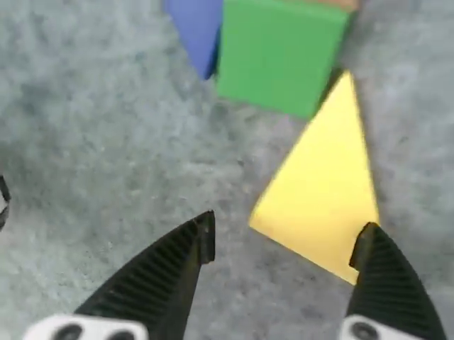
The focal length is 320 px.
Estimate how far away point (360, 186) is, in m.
0.118
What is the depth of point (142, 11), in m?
0.115
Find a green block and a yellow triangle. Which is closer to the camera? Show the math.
Green block: at (279, 44), depth ≈ 9.9 cm
Yellow triangle: at (317, 203), depth ≈ 12.5 cm
Depths: 9.9 < 12.5
Closer: green block
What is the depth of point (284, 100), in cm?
11.0
